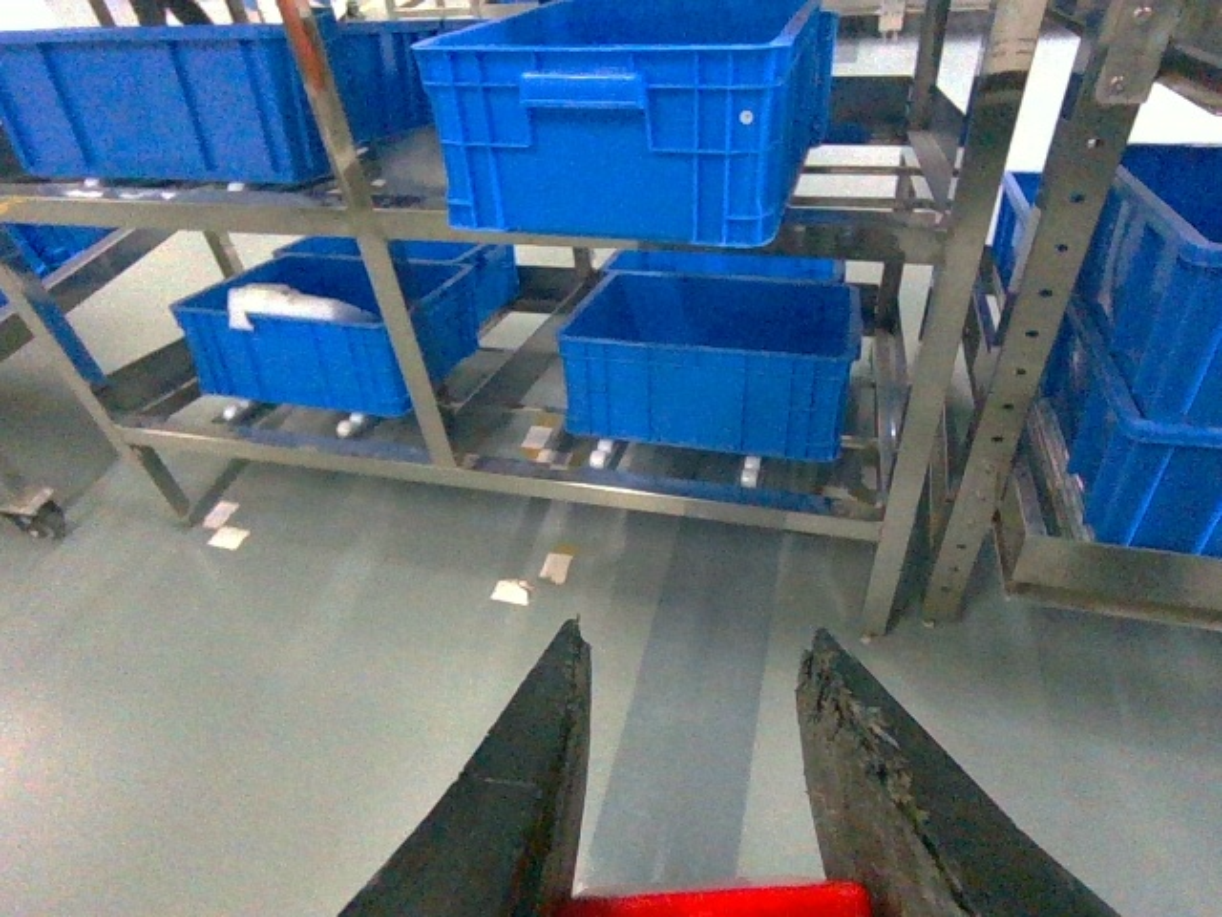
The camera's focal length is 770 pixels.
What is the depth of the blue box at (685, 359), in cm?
109.6
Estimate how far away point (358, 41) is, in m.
1.03
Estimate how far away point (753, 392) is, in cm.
108.7
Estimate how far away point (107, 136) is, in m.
1.00
